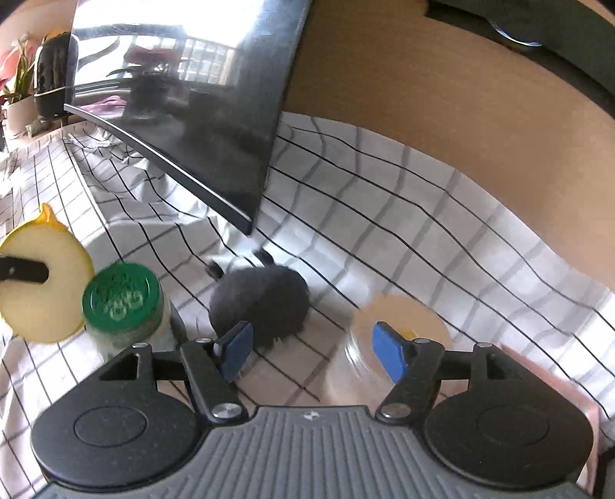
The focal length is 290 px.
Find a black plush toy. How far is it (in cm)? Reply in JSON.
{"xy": [270, 297], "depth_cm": 21.4}
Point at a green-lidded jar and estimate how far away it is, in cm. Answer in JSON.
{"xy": [127, 307], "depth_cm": 15.4}
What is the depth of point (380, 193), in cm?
27.6
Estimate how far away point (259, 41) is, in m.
0.157
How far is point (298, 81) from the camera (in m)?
0.285
